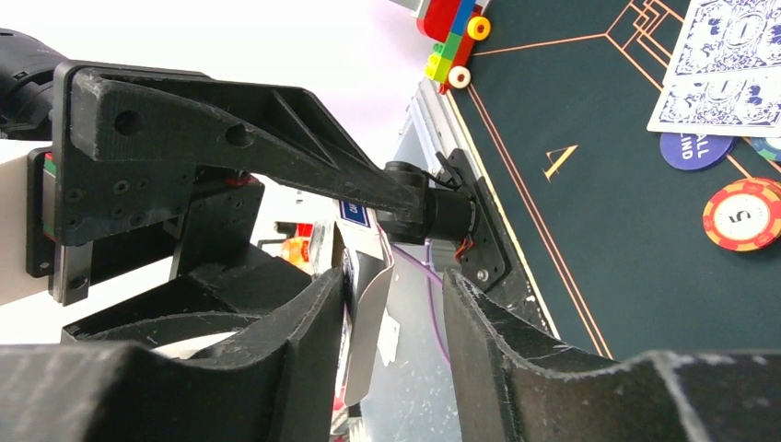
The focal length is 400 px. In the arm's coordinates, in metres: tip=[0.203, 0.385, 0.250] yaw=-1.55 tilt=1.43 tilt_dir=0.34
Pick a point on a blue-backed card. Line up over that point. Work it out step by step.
Blue-backed card: pixel (730, 108)
Spot straight below the gripper: (742, 333)
Error right in the image ≈ 0.043 m, ignoring height (the point only appears left of the landing spot because of the viewpoint)
Error up in the image ≈ 0.131 m
Image right, in the arm's axes = (cos(yaw), sin(yaw)) = (cos(-1.55), sin(-1.55)) = (0.021, -1.000)
Image up, in the arm's axes = (-sin(yaw), cos(yaw)) = (1.000, 0.021)
Move = error right * image right + error up * image up = 0.043 * (0.021, -1.000) + 0.131 * (1.000, 0.021) = (0.132, -0.040) m
Target = tip + move = (0.203, 0.385) + (0.132, -0.040) = (0.335, 0.345) m
Distance to move = sqrt(0.132^2 + (-0.040)^2) = 0.138 m
Lined up to begin with (within 0.02 m)? 0.138 >= 0.02, so no
